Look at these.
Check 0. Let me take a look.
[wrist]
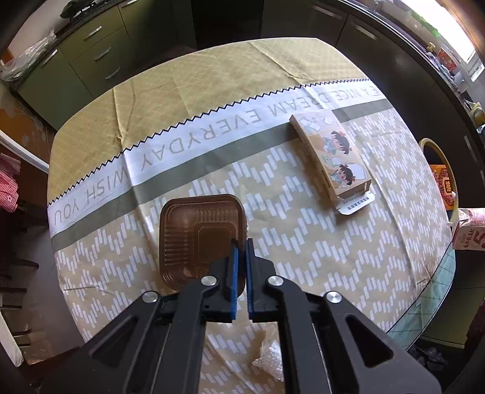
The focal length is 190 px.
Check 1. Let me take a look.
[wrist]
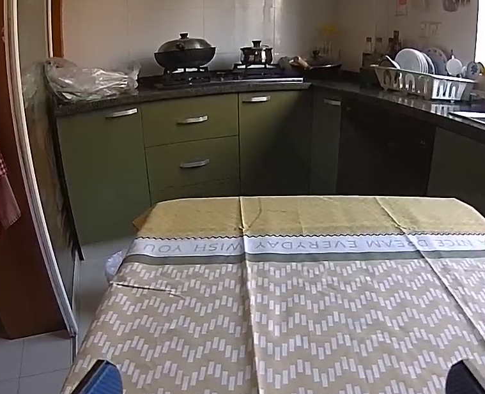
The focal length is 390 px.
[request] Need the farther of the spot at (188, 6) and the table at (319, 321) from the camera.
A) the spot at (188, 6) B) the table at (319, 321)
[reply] A) the spot at (188, 6)
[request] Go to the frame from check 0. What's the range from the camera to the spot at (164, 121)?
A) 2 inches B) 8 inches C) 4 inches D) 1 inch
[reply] B) 8 inches
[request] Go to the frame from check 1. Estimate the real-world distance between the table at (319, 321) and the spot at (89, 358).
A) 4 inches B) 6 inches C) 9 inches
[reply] C) 9 inches
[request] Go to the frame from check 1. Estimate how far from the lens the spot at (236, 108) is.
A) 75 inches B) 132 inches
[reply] A) 75 inches
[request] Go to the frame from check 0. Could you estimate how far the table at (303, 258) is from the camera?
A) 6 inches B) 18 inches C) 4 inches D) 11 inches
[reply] A) 6 inches
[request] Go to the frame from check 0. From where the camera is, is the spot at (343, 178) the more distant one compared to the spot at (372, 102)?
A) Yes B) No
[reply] B) No
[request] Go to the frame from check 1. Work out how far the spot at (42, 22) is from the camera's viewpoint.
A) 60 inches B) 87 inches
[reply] A) 60 inches
